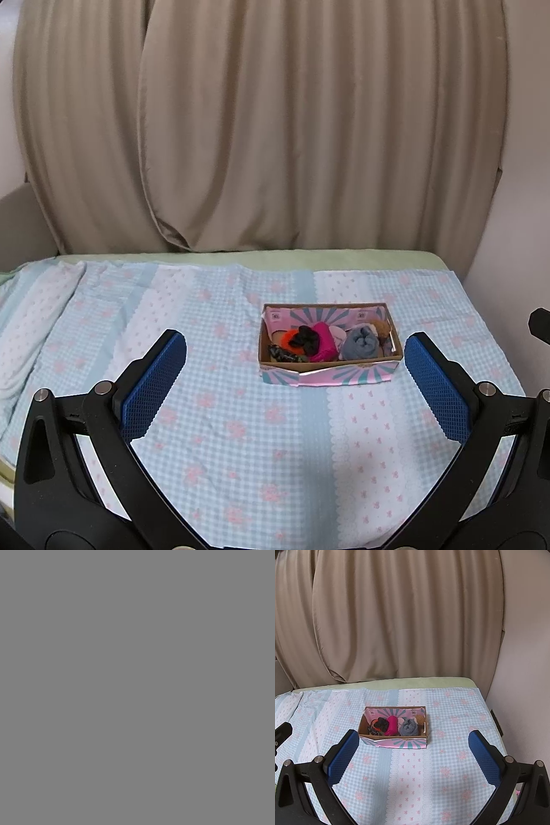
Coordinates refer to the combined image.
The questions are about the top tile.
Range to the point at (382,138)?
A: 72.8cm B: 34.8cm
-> A
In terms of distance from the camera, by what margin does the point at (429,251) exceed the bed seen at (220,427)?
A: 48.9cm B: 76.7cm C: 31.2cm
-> A
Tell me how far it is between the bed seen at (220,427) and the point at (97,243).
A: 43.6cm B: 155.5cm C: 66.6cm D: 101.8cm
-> D
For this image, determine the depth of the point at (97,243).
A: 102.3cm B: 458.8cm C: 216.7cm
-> A
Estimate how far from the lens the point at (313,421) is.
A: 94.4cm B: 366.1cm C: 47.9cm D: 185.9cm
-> C
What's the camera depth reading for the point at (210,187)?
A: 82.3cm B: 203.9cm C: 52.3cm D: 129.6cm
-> A
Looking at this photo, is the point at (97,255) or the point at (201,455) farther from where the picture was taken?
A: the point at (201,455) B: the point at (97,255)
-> B
